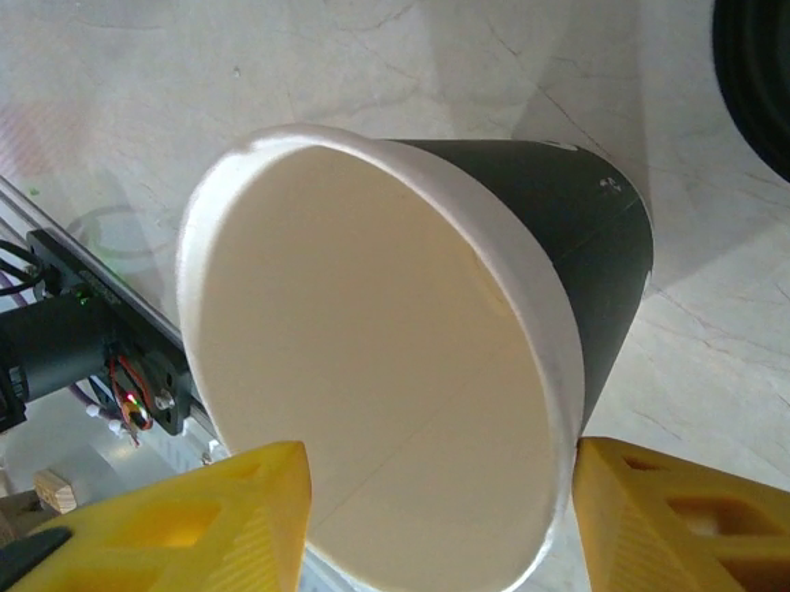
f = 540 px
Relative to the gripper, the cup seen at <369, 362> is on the left.
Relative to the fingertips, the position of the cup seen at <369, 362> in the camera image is higher.
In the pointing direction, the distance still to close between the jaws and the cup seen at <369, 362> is 4.4 cm.
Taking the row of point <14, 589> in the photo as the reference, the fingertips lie above it.
